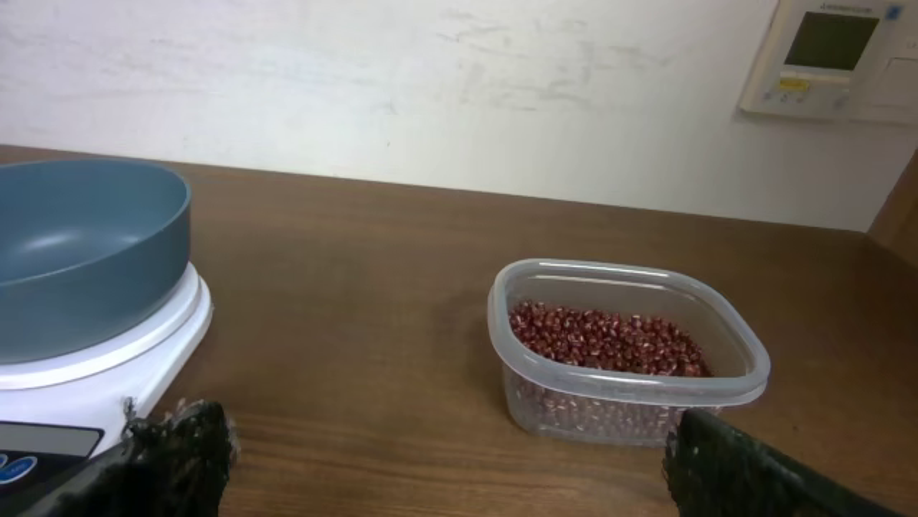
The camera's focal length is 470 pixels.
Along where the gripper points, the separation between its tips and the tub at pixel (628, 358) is 17.7 cm.
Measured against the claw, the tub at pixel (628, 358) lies right.
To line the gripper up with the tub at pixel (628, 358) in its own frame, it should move 11.2 cm right and 11.4 cm down.
